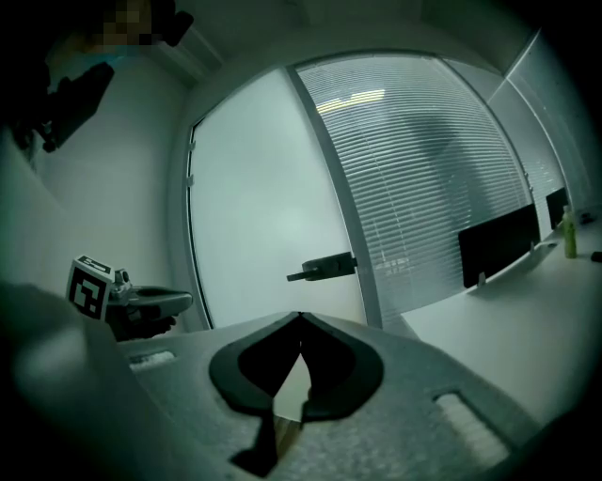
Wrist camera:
<question>Depth estimate for the handle at (324, 268), please. [mm]</question>
<answer>444 mm</answer>
<question>Does the surface at (345, 299) fall at a range of less than 230 mm from the camera?</question>
<answer>no</answer>
<question>Depth of the surface at (403, 224) from the viewer? [mm]</question>
<answer>470 mm</answer>
<question>the surface at (248, 145) vs the surface at (403, 209), which is further away</question>
<answer>the surface at (248, 145)</answer>
<question>Where along the depth axis is the surface at (208, 228), counting from the camera? [mm]</question>
<answer>723 mm</answer>
<question>I'd like to know which is nearer the camera: the surface at (243, 300) or the surface at (333, 240).</question>
<answer>the surface at (333, 240)</answer>
